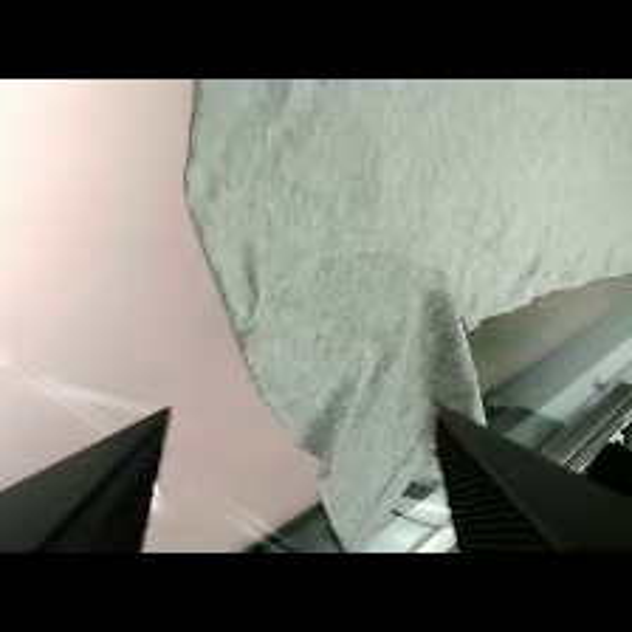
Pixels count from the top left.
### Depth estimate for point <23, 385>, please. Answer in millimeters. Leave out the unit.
231

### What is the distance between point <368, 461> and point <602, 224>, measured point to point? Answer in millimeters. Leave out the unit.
312

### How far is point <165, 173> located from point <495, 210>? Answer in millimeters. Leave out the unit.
245

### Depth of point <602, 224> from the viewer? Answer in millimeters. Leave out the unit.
565

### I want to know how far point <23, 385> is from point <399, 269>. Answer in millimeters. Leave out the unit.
204

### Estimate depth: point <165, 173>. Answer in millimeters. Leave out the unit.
244

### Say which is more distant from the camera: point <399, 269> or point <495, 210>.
point <495, 210>

